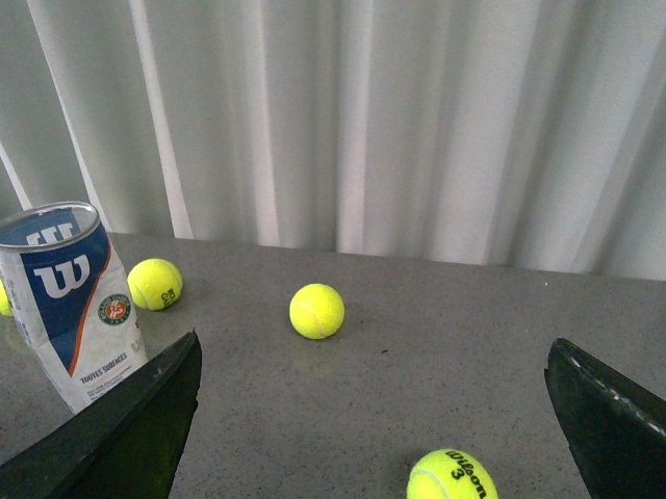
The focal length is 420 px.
<question>please estimate depth for the spot at pixel x=51, y=229
1. 20.6 in 2. 12.1 in</question>
<answer>2.</answer>
<question>please estimate depth for the spot at pixel x=608, y=298
1. 14.5 in 2. 24.4 in</question>
<answer>2.</answer>
<question>please estimate depth for the can at pixel x=73, y=301
1. 7.4 in 2. 11.9 in 3. 19.2 in</question>
<answer>2.</answer>
<question>please estimate depth for the spot at pixel x=446, y=451
1. 13.1 in 2. 6.0 in</question>
<answer>1.</answer>
<question>please estimate depth for the spot at pixel x=22, y=400
1. 32.6 in 2. 17.1 in 3. 4.7 in 4. 9.0 in</question>
<answer>2.</answer>
